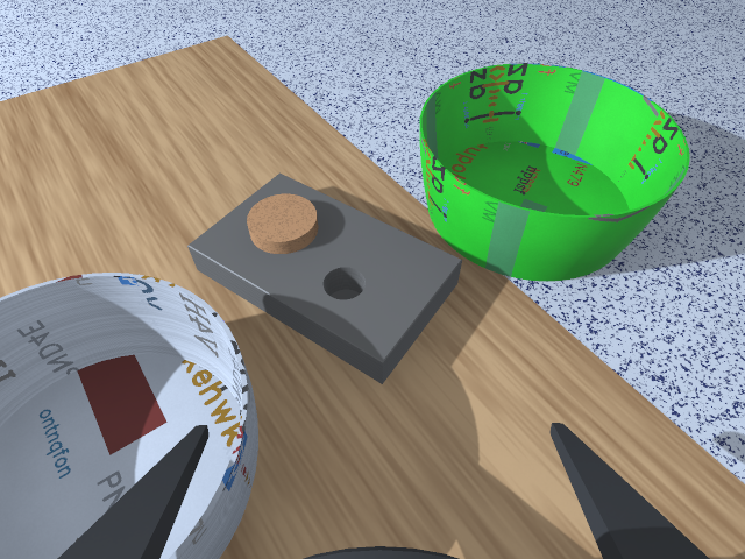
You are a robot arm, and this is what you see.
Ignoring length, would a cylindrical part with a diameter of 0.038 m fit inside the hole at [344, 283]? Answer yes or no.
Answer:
no
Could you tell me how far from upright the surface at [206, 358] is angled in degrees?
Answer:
15°
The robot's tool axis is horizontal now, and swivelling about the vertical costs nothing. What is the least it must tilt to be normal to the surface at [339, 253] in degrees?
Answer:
90°
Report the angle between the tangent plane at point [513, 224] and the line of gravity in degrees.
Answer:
6°
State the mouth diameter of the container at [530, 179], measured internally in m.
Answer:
0.127 m
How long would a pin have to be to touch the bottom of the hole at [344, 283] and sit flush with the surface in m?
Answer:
0.017 m
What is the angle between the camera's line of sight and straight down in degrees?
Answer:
40°
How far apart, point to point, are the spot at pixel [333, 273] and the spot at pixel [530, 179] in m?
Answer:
0.139 m
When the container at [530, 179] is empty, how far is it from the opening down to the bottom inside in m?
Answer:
0.047 m
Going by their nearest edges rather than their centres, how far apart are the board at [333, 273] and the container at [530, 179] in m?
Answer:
0.013 m
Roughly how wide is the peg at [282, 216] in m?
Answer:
0.034 m
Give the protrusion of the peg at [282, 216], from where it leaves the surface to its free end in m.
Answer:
0.008 m
